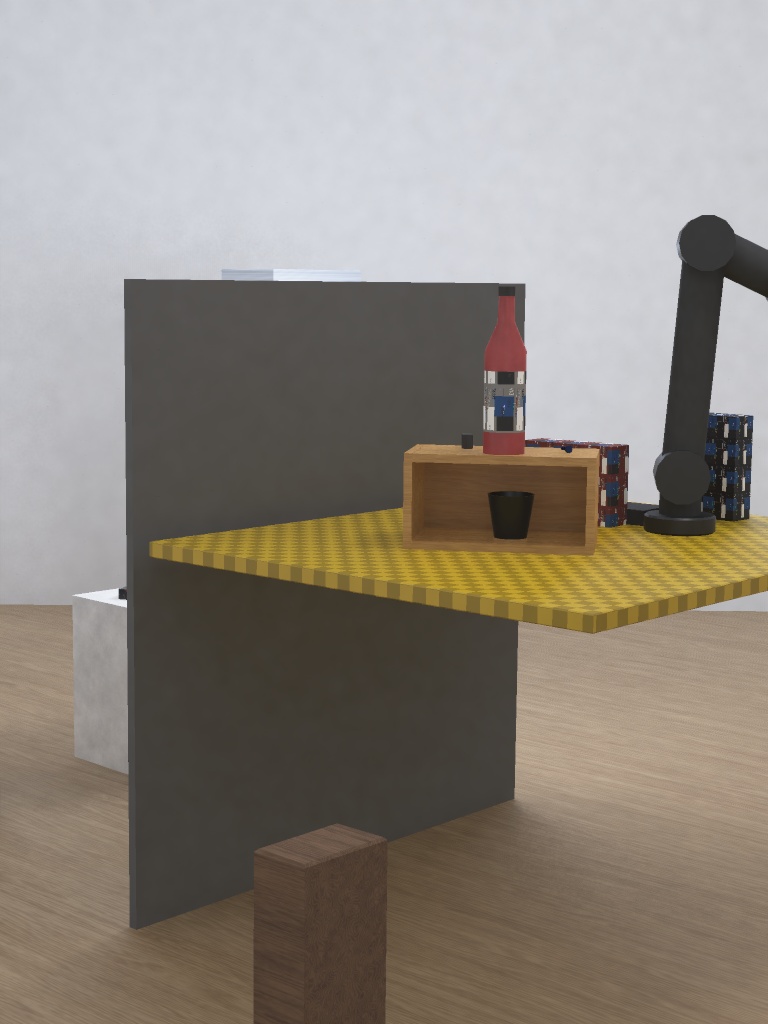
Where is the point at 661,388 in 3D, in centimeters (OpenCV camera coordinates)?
(105.0, -46.7, 654.3)

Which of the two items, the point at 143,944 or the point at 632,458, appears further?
the point at 632,458

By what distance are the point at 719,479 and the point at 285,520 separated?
35.45 inches

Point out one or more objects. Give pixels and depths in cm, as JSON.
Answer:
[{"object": "bottle", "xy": [505, 383], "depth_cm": 309.7}]

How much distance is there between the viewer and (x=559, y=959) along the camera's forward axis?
3.202 meters

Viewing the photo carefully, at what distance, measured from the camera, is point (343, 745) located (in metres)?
3.718

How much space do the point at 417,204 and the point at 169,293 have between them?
3.336m

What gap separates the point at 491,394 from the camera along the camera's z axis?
311.0 cm

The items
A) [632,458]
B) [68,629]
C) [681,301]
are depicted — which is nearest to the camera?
[681,301]

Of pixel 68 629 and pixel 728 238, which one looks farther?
pixel 68 629

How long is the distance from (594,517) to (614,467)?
382mm

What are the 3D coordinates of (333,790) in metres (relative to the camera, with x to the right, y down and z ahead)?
(-0.108, 0.597, 3.708)

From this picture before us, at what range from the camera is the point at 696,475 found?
3.341 m

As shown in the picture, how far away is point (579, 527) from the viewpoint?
3.275 meters

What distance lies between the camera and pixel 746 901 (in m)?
3.515

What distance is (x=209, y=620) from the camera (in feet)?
11.123

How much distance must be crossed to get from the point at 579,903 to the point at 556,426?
10.734ft

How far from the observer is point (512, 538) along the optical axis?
10.417 feet
